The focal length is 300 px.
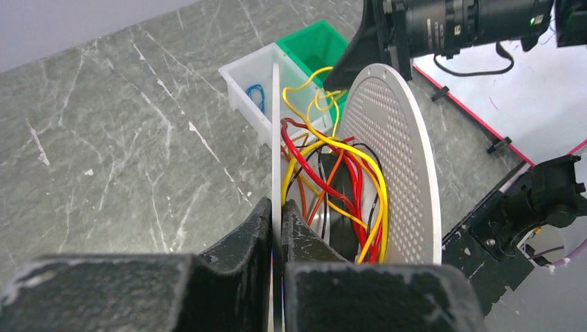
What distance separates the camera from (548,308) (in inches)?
18.68

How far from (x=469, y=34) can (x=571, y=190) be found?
299 millimetres

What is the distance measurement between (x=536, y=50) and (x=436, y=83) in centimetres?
17.2

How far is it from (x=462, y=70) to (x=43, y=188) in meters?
0.782

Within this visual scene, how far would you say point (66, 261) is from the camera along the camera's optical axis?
3.5cm

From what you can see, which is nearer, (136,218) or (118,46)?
(136,218)

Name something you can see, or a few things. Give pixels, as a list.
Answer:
- cables (357,188)

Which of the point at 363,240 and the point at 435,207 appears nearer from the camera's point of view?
the point at 435,207

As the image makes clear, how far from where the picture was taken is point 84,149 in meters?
0.496

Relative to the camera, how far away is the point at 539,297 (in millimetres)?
480

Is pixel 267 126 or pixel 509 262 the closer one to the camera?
pixel 267 126

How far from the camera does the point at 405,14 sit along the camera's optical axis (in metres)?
0.256

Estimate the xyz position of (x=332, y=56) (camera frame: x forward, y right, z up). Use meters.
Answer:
(0.610, 0.082, 0.228)

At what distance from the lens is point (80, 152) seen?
1.617ft

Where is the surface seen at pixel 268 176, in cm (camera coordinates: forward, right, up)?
(51.6, -4.1, -1.5)

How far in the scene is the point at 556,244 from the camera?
52.3 cm

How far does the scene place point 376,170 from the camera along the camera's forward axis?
163 millimetres

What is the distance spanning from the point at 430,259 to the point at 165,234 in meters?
0.425
